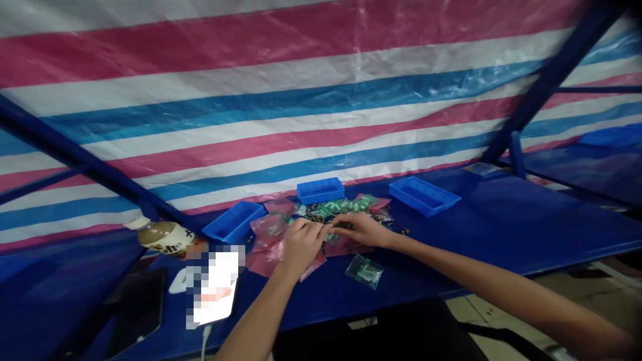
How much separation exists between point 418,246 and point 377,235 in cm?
7.4

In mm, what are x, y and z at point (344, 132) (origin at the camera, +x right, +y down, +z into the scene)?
(72, -189, 461)

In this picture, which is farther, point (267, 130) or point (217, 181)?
point (217, 181)

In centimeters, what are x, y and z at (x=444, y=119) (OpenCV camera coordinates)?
(37.7, -25.1, 47.9)

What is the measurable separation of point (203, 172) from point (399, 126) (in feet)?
2.006

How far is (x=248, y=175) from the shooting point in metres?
0.518

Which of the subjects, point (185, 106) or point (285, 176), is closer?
point (185, 106)

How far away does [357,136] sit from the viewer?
478 millimetres

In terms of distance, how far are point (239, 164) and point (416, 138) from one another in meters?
0.579

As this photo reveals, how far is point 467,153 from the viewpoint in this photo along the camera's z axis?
0.571 metres

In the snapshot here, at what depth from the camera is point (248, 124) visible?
0.422 meters

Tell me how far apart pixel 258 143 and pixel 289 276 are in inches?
16.76

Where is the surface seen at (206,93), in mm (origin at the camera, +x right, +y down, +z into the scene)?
(-250, -257, 347)

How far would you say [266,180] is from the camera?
544 millimetres

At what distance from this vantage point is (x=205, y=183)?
1.646 ft

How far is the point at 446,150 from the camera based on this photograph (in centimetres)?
54.3

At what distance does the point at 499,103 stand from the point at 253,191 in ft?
2.702

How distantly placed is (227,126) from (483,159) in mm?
886

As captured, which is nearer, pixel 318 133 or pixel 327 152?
pixel 318 133

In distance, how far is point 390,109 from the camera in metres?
0.414

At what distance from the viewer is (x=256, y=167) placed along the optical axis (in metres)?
0.507
